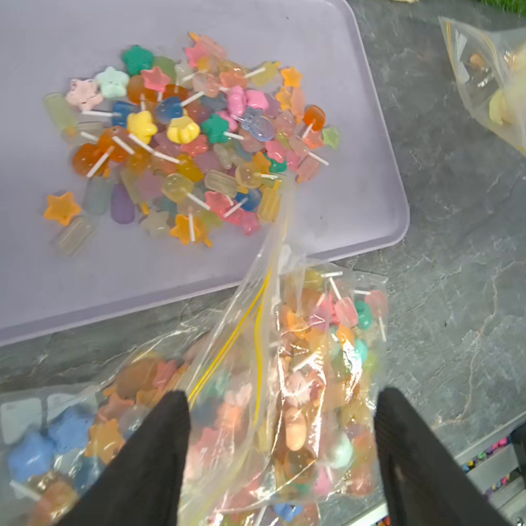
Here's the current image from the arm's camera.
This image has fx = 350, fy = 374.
Determine the axial distance between the fingertips and the lilac tray at column 6, row 19. (Unit: centimetres) A rough figure will do.
Answer:
22 cm from the fingertips.
need to line up on the lilac tray at column 6, row 19, how much each way
(Unit: centimetres) A rough figure will do.
Answer:
About 19 cm left and 9 cm up.
Left of the end effector or right of it, where's the ziploc bag at column 507, row 65?
Answer:
For the ziploc bag at column 507, row 65, it's right.
Estimate how much forward motion is left before the fingertips draw level with the ziploc bag at column 507, row 65. (Unit: centimetres) A rough figure will do.
Answer:
34 cm more.
Teleop question: on the wrist feed, do I drive up or down to aim at the ziploc bag at column 507, row 65?
Answer:
Camera frame says up.
